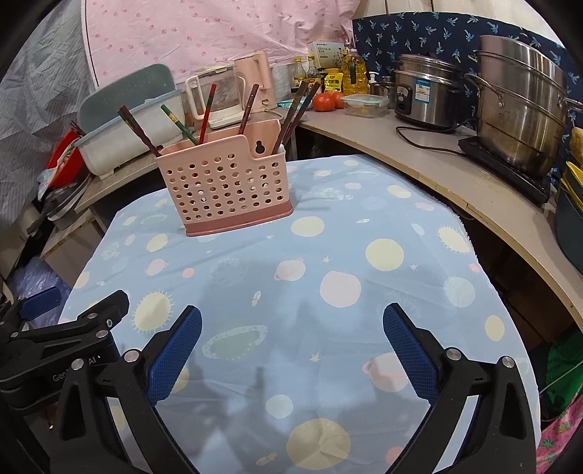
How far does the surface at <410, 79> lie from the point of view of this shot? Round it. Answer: It's roughly 50 cm from the lens.
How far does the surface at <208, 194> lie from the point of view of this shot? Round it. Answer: It's roughly 31 cm from the lens.
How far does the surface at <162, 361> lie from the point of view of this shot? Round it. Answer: It's roughly 6 cm from the lens.
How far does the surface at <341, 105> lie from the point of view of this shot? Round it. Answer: It's roughly 78 cm from the lens.
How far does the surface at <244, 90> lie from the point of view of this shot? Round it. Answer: It's roughly 69 cm from the lens.
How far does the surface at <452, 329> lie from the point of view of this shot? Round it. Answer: It's roughly 19 cm from the lens.
